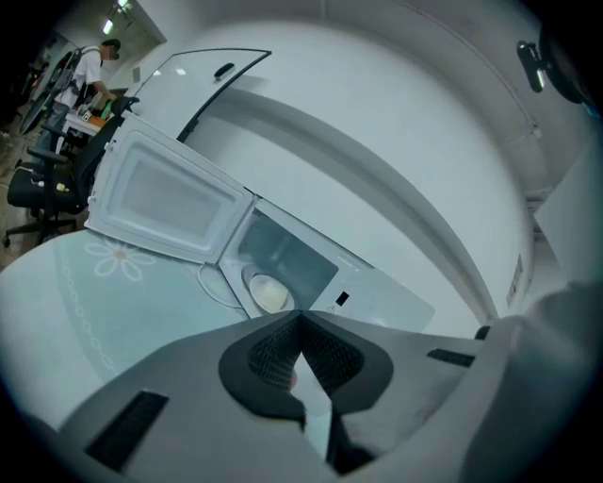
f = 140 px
how far away is the spot at (195, 223) from the camera in this shot
In cm, please. No need to be exact. Digits only. -> 30
Distance from the spot at (355, 128) to the spot at (195, 223)? In cm, please. No need to be exact. Digits only. -> 78
is the spot at (271, 286) nearer to camera compared to the spot at (354, 188)
Return a boolean. -> true
What distance separates the spot at (402, 128) from the camera? In cm, please. No need to be exact. Digits only. -> 56
Which one is more distant from the lens: the spot at (355, 128) or the spot at (233, 307)? -> spot at (355, 128)
